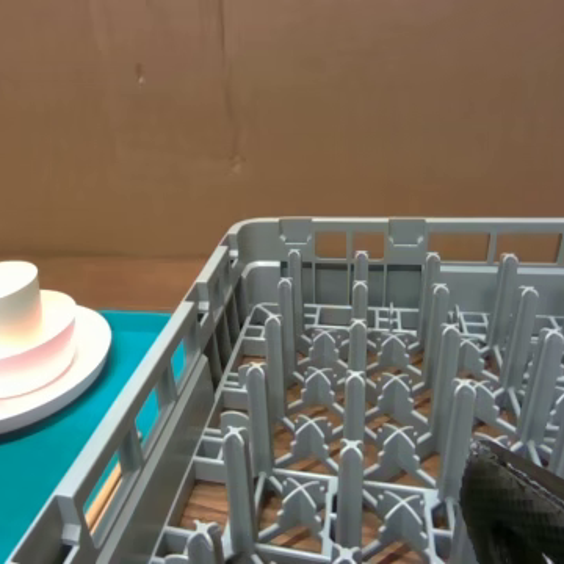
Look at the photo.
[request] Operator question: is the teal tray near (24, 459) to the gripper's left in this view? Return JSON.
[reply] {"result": true}
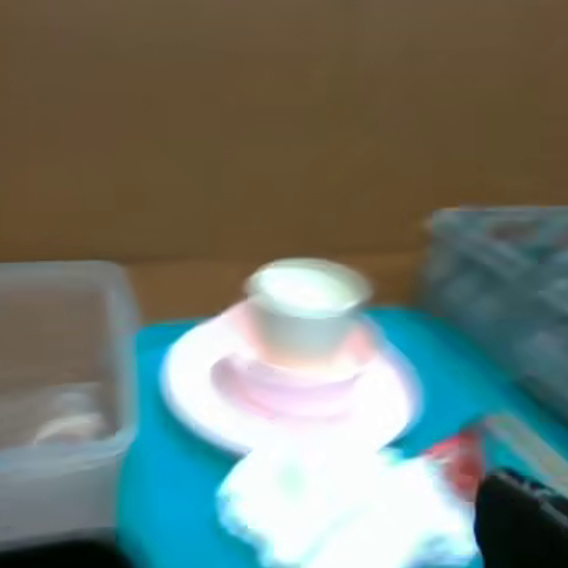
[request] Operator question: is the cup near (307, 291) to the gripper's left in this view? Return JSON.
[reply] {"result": false}
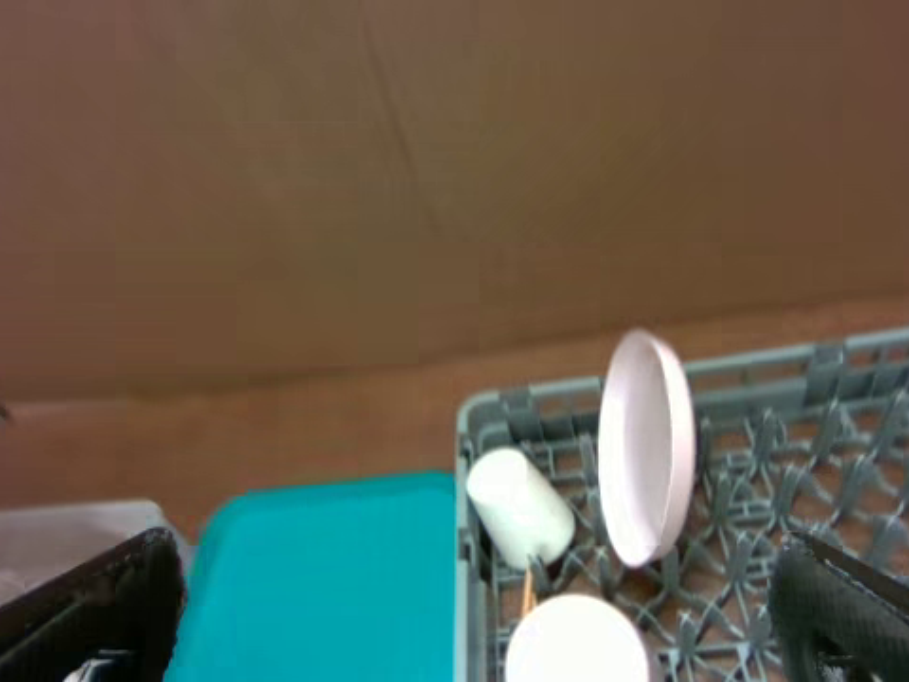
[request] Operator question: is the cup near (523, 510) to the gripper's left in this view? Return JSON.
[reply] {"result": false}
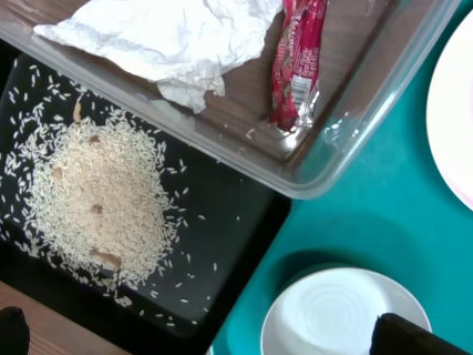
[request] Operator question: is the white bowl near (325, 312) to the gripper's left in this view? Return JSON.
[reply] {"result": false}
